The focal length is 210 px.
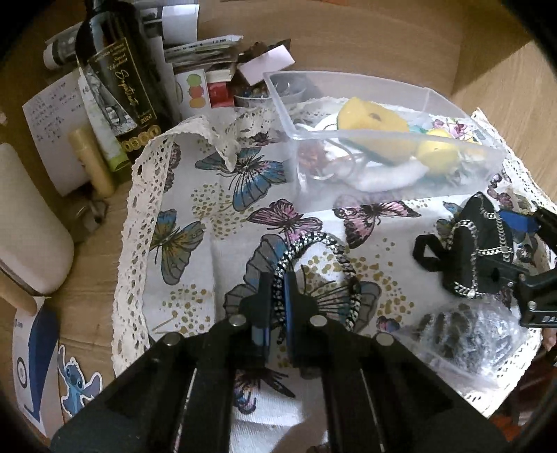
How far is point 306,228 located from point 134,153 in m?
0.187

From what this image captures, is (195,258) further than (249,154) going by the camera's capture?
No

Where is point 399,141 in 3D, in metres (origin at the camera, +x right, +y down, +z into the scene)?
(0.080, -0.055, 0.117)

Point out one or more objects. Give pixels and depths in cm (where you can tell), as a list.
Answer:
- butterfly cloth (195,223): 15.9 cm
- black-and-white braided hair ring (319,275)
- dark wine bottle (118,73)
- cream tube (92,160)

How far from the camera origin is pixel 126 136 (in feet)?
0.516

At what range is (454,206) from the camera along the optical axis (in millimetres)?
169

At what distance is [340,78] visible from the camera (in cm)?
21.0

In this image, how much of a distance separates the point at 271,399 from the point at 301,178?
5.25 inches

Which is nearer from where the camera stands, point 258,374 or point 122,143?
point 258,374

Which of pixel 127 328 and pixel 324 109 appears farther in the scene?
pixel 324 109

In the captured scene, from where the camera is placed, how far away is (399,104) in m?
0.251

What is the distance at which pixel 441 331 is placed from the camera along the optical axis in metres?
0.089

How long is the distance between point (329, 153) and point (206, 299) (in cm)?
11.5

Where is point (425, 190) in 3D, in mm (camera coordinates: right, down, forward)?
(139, -33, 167)

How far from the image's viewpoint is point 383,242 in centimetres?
14.8

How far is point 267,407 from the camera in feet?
0.262

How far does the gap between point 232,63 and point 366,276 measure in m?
0.274

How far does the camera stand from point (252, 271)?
13.3cm
